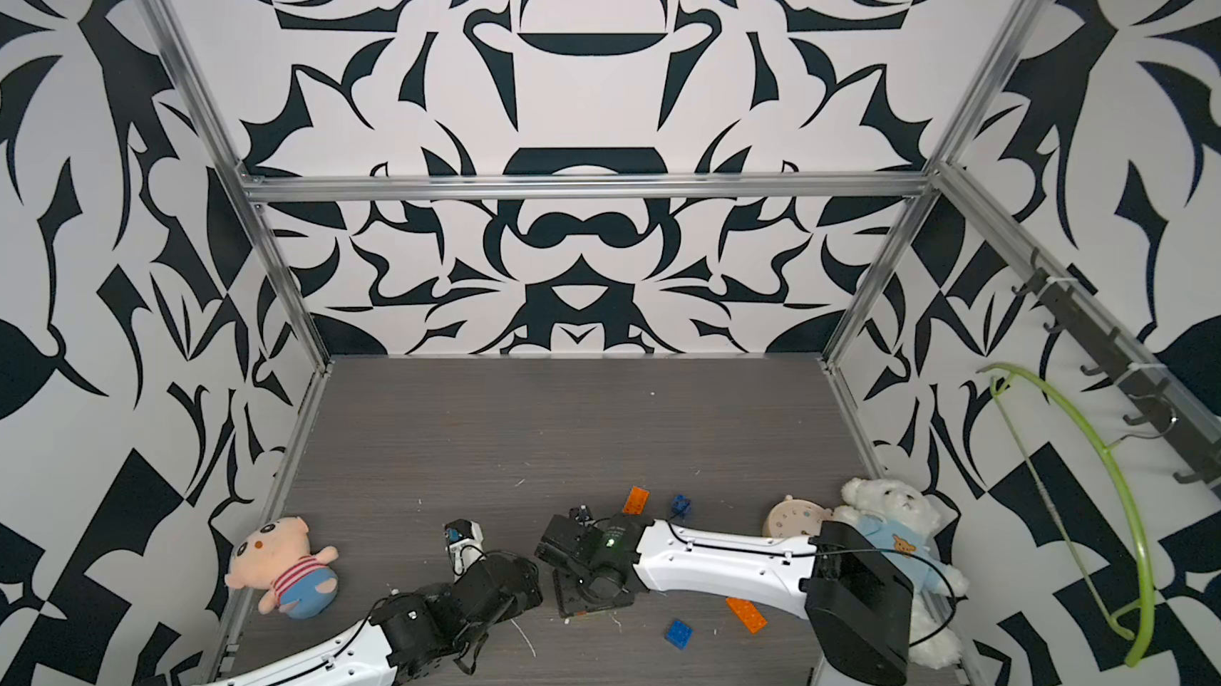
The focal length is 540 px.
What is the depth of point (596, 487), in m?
1.017
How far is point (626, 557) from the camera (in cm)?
58.4
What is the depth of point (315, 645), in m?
0.519
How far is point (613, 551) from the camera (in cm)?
60.1
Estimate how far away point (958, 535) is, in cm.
90.7
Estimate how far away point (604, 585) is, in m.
0.607
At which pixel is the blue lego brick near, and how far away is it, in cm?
(680, 635), 82.9 cm
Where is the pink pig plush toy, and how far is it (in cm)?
(301, 580), 82.3 cm
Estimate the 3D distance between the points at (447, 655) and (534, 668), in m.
0.285
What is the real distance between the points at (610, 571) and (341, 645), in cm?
28.2
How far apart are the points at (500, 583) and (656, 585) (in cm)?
17.1
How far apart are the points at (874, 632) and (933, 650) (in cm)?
42.9
